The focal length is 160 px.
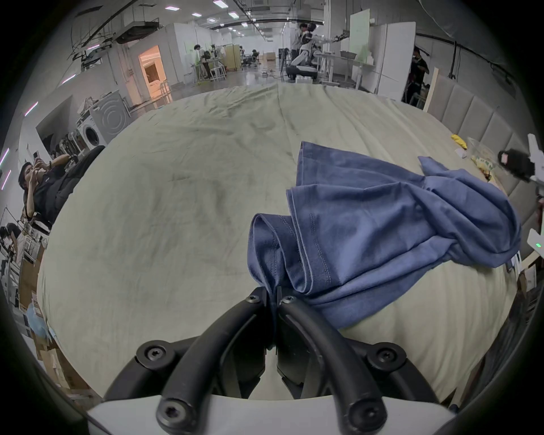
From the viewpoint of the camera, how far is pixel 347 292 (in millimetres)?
123

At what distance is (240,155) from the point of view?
0.835 feet

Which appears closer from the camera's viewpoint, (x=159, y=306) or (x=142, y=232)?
(x=159, y=306)

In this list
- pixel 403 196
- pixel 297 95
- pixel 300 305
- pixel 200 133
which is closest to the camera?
pixel 300 305

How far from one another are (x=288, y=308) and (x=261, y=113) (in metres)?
0.436

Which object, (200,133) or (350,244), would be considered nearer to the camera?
(350,244)

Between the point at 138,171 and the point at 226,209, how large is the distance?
10.44 inches

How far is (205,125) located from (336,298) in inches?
17.52

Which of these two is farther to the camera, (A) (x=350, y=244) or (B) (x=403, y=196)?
(B) (x=403, y=196)

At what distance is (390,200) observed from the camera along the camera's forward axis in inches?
6.63

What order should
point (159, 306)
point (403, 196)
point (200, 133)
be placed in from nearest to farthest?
point (159, 306)
point (403, 196)
point (200, 133)

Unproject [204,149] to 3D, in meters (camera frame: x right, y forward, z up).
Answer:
(-0.130, 0.277, 0.134)

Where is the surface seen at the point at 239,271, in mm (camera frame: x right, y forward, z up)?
(-32, 151, -53)

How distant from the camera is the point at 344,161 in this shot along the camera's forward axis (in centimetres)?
22.9

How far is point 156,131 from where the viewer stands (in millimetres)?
386

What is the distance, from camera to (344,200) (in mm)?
167

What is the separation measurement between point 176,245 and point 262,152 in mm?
193

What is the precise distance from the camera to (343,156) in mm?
235

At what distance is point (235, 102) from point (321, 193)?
0.502 metres

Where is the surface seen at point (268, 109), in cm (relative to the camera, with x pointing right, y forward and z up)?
(-1.1, 37.9, 29.8)

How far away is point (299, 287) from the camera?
123mm

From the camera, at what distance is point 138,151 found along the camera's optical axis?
0.326m

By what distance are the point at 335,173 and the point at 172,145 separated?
0.352 metres
